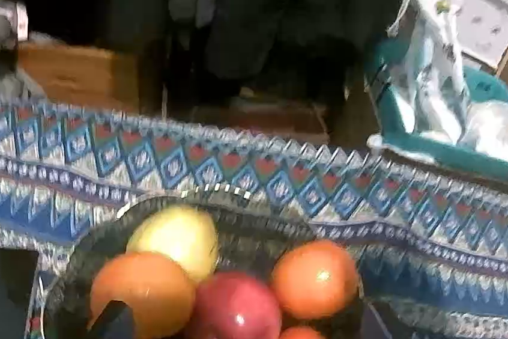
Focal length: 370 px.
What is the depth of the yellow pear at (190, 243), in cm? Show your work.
Real size ≈ 6.3 cm
Endpoints: (142, 221), (218, 256)
Apparent size = √((218 - 142)² + (256 - 221)²) = 84 px
Distance from the camera = focal length × real size / apparent size = 370 × 6.3 / 84 = 27.8 cm
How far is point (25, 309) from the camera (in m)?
0.261
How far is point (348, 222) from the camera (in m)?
0.352
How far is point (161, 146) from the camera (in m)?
0.367
